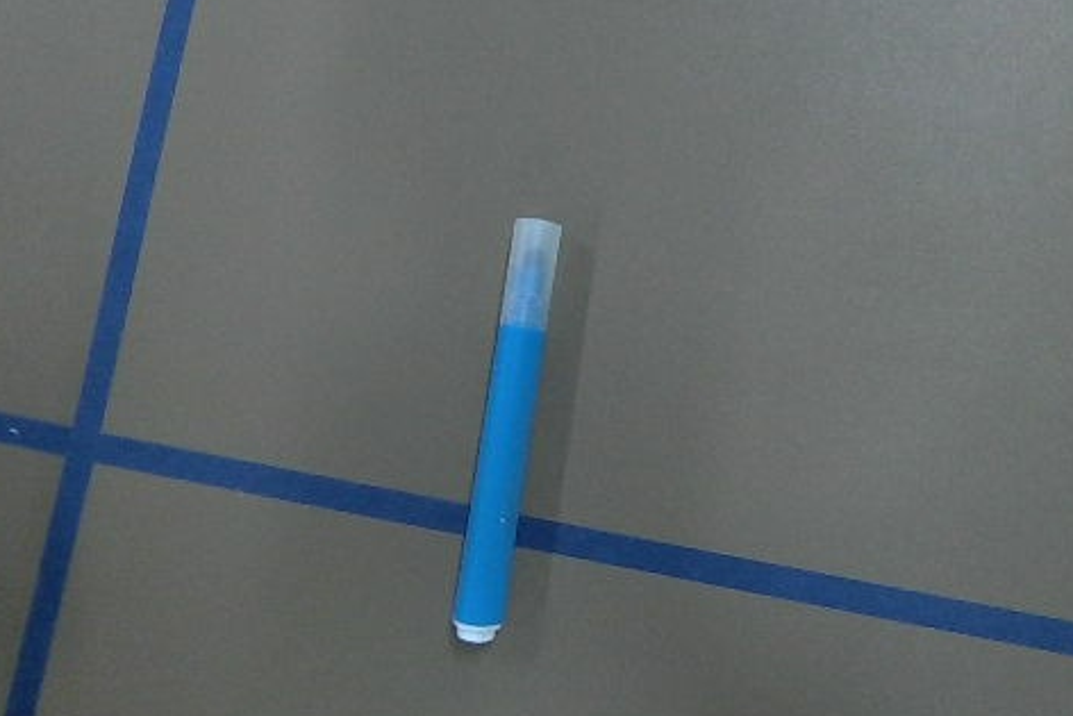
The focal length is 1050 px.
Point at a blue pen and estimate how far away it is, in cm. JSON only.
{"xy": [483, 594], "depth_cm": 32.4}
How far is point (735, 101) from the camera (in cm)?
35.2
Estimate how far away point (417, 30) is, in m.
0.363
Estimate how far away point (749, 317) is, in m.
0.343
